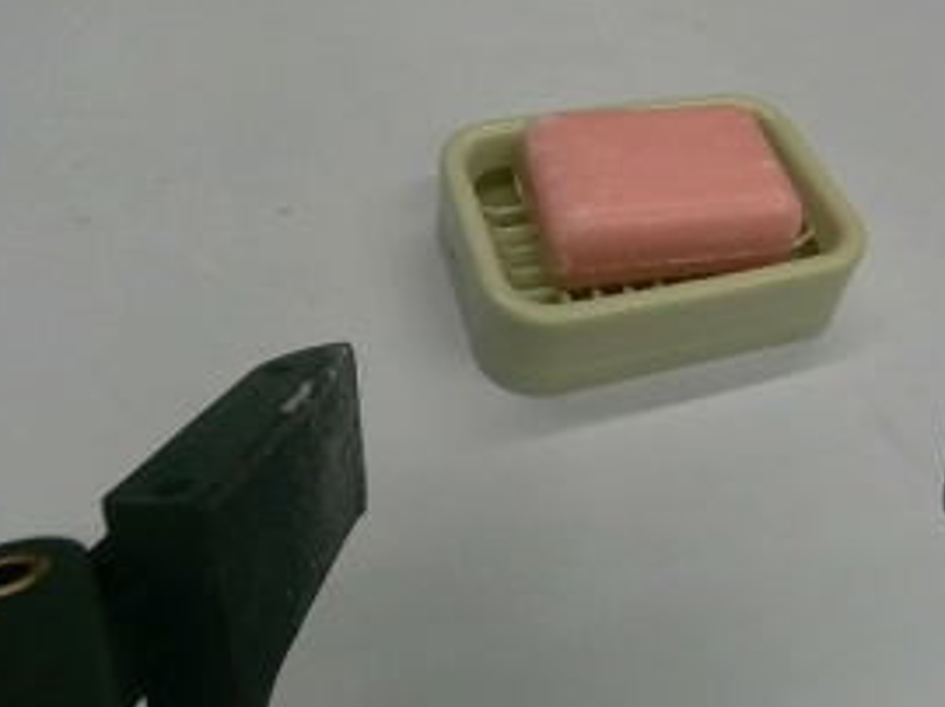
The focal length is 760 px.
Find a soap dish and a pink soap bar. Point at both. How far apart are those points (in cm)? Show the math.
Soap dish: at (561, 341), depth: about 20.6 cm
Pink soap bar: at (659, 197), depth: about 21.3 cm
Gap across the image: about 4.9 cm
Depth gap = 21.3 - 20.6 = 0.7 cm
Straight-line distance = sqrt(gap across the image^2 + depth gap^2) = sqrt(4.9^2 + 0.7^2) = 4.9 cm
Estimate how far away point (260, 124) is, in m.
0.276
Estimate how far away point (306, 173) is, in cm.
26.5
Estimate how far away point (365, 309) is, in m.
0.234
